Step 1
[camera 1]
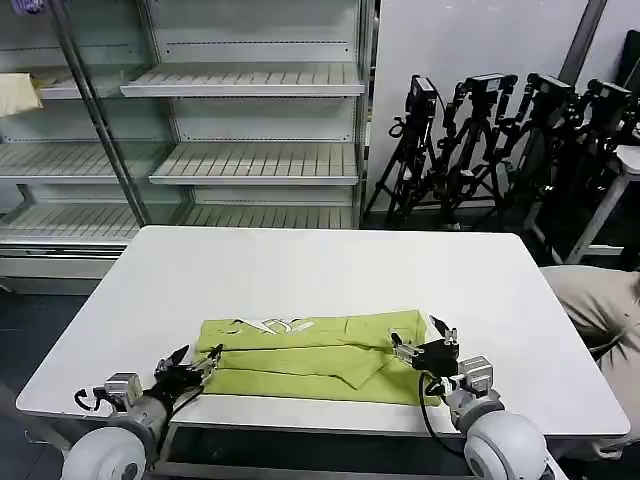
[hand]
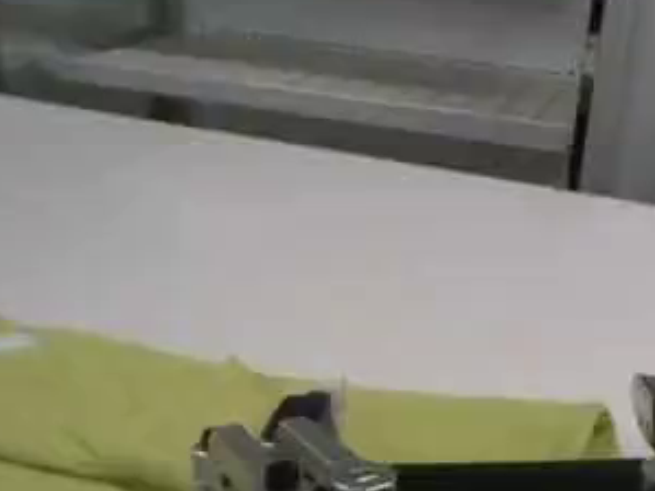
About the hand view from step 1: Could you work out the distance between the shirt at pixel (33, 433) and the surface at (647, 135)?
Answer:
138.8 centimeters
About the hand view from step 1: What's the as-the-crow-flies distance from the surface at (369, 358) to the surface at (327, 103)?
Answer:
86.0 centimeters
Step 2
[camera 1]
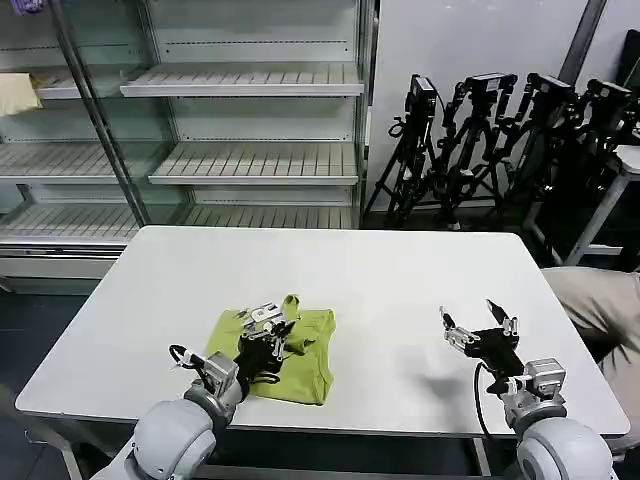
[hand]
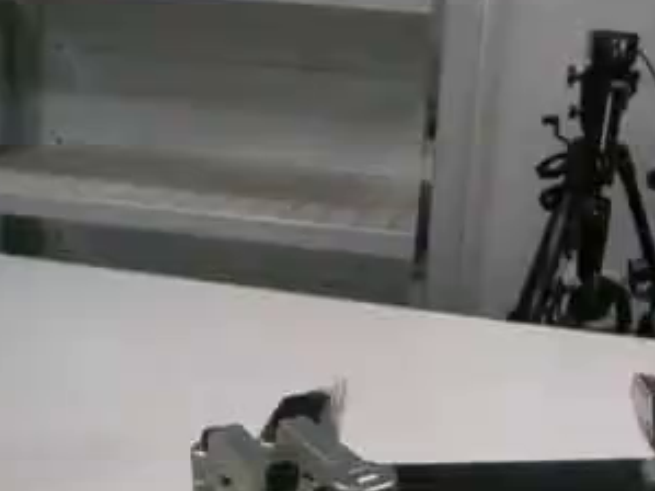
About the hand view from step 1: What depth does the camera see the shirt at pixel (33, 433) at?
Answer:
31.4 centimeters
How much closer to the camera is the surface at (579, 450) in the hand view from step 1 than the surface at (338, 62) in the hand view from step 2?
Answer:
116.3 centimeters
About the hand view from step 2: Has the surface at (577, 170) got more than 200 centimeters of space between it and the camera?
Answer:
No
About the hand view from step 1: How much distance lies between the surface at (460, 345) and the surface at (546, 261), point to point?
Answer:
12.1 centimeters
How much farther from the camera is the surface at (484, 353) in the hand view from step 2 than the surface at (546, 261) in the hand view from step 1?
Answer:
10.4 centimeters
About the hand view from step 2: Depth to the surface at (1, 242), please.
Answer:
168.7 centimeters
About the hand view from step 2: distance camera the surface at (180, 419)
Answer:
46.4 centimeters
